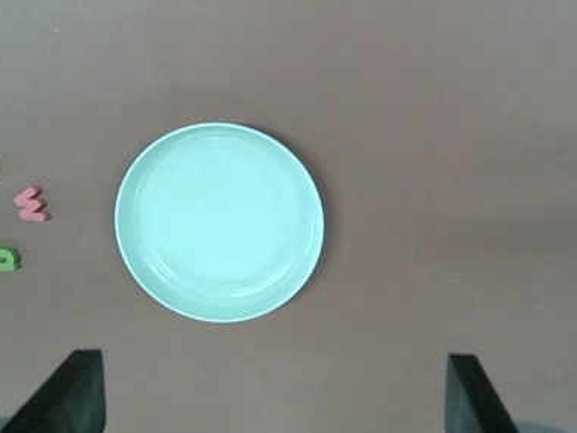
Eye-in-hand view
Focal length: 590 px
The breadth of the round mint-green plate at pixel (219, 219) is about 0.199 meters.
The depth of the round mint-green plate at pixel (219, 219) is 0.574 meters.
